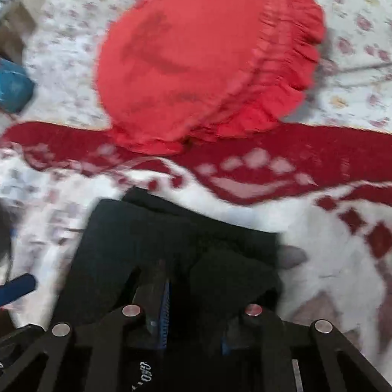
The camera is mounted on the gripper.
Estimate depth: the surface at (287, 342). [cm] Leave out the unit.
6.0
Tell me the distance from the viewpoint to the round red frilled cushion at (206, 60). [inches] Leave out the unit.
10.2
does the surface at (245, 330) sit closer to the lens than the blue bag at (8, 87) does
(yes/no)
Yes
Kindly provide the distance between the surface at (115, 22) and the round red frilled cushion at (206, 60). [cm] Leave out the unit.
25.9
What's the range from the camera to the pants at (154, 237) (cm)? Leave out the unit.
17.6
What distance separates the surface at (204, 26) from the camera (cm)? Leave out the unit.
24.6
